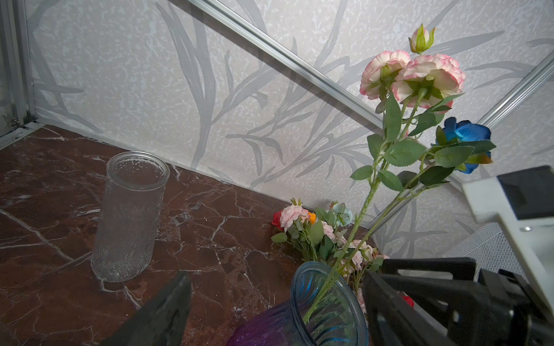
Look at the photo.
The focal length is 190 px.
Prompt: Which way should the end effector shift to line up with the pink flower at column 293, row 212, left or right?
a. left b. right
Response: b

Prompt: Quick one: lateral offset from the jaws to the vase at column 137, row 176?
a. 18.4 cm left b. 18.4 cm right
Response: a

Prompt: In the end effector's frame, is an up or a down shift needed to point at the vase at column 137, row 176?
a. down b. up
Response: a

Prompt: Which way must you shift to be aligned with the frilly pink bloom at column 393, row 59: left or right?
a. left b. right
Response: b

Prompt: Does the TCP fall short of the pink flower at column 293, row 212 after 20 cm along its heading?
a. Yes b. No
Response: a

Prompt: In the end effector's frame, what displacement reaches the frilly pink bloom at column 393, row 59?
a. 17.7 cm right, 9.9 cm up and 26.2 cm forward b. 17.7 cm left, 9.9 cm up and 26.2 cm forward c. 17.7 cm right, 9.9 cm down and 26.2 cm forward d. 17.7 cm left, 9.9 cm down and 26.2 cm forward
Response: a

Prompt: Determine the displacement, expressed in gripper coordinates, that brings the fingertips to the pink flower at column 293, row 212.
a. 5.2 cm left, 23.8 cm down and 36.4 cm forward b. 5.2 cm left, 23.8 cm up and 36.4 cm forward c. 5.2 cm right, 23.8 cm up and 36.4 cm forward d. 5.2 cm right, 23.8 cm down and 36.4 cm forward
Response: d

